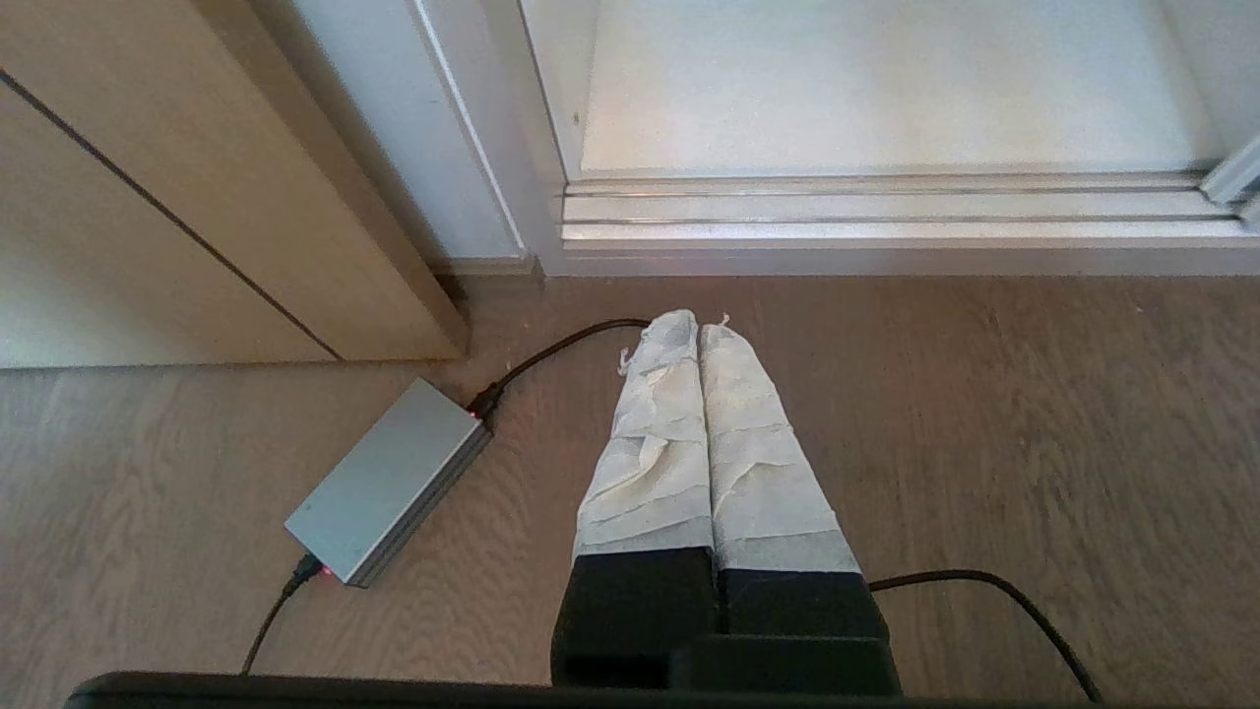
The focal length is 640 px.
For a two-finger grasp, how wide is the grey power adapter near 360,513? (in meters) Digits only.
0.109
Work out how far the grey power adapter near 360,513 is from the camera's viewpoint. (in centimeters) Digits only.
66.1
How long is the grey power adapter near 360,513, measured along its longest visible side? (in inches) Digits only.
8.0
